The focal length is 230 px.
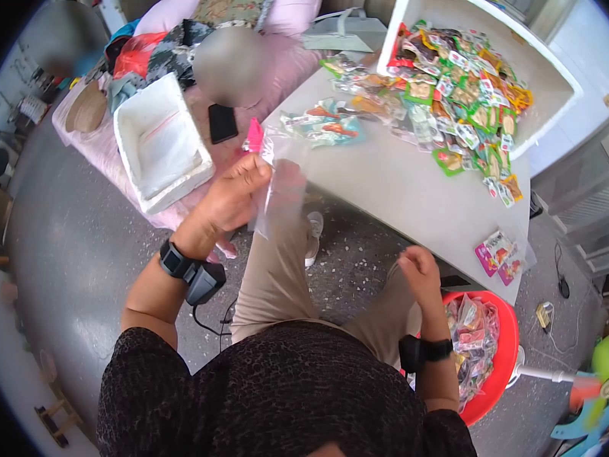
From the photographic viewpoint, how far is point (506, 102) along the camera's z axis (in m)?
0.422

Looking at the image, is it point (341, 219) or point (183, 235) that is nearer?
point (183, 235)

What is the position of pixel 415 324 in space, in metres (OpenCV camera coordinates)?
(0.231, 0.201, 0.418)

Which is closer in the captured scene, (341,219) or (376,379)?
(376,379)

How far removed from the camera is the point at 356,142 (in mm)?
496

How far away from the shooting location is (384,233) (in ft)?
3.043

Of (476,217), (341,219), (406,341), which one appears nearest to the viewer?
(406,341)

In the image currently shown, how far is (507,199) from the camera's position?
46.0 centimetres

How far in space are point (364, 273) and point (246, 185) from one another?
74.9 centimetres

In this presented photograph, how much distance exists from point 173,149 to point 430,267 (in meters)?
0.629

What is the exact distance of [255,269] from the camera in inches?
18.27

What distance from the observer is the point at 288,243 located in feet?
1.563

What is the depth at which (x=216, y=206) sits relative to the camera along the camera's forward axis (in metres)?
0.241

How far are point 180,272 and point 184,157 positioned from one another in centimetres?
33.9

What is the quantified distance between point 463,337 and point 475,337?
0.067m

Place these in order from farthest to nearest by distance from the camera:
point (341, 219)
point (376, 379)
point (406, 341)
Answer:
point (341, 219)
point (406, 341)
point (376, 379)

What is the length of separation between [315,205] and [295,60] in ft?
1.870

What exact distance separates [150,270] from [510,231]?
784mm

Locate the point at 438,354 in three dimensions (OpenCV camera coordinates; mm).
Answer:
(221, 214, 301)

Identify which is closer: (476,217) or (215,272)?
(215,272)

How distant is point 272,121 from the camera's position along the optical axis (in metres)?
0.511

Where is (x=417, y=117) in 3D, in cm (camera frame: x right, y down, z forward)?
(28.2, -28.3, 49.1)

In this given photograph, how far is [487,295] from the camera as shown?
0.718m
